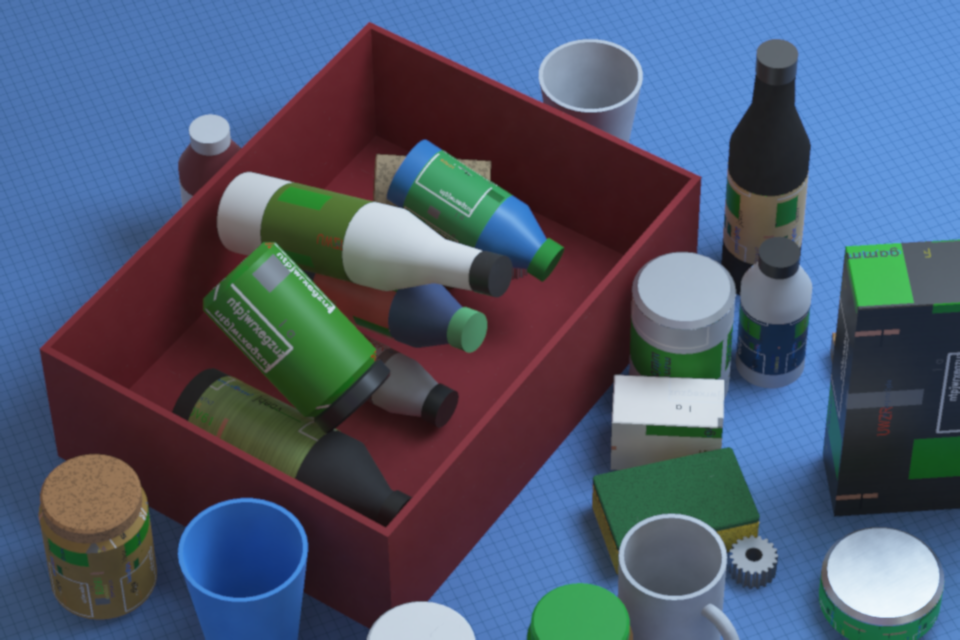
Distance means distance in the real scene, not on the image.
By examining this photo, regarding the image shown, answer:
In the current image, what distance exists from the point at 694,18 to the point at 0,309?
0.626 metres

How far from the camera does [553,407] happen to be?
2.310 meters

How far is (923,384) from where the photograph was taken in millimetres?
2203

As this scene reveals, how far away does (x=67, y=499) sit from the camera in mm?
2196

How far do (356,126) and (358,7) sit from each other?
17.6cm

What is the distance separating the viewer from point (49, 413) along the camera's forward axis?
7.809 feet

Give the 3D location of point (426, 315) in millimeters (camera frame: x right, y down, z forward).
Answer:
(-38, -3, 2309)

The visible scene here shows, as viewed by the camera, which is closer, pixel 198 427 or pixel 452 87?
pixel 198 427

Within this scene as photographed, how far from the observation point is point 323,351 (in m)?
2.223

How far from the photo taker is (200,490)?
2.260 meters

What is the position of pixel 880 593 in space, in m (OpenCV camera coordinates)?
(0.276, 0.189, 2.220)

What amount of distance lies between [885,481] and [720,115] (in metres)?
0.418

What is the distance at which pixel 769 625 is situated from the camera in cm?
224.6

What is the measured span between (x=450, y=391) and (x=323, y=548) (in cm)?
18.7

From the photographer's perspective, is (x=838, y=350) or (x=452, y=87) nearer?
(x=838, y=350)

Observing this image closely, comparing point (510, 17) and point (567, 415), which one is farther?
point (510, 17)

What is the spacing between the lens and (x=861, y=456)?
7.407 ft
